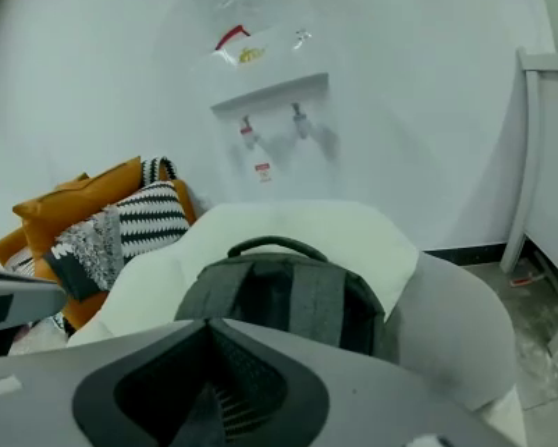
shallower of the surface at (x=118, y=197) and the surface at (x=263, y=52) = The surface at (x=263, y=52)
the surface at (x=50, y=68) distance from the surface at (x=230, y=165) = 1.441 m
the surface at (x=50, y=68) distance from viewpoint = 0.585 m
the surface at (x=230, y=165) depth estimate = 0.475 m
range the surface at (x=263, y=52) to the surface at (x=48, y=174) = 1.869 m
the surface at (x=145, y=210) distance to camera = 0.596 m
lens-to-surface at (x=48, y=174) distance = 0.975 m
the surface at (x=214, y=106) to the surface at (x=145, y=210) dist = 0.424 m
